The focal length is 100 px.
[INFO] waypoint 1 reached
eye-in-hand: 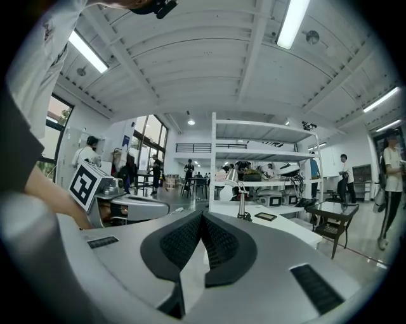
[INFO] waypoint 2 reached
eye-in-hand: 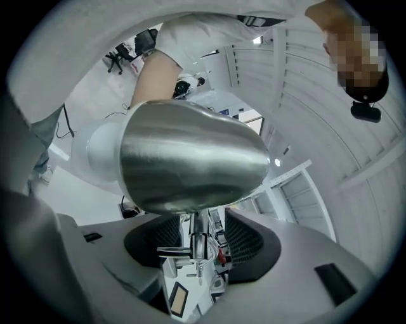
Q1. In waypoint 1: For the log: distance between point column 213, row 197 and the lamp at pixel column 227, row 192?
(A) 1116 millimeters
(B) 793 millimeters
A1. (B) 793 millimeters

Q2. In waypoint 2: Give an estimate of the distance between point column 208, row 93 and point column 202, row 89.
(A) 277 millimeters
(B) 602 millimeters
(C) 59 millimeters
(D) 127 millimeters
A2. (A) 277 millimeters

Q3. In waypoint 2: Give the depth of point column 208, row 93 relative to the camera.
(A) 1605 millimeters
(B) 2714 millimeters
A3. (B) 2714 millimeters

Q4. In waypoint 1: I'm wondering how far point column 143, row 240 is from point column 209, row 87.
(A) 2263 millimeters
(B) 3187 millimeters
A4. (A) 2263 millimeters

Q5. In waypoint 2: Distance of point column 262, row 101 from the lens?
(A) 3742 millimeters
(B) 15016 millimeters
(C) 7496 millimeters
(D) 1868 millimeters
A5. (D) 1868 millimeters

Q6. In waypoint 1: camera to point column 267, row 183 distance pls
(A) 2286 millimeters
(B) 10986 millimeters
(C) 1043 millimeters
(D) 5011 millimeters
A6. (C) 1043 millimeters

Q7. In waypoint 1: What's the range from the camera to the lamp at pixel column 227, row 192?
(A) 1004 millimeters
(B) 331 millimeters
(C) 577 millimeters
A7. (B) 331 millimeters

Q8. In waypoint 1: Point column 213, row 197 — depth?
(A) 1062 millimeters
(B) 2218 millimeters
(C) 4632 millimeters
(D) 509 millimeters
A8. (A) 1062 millimeters

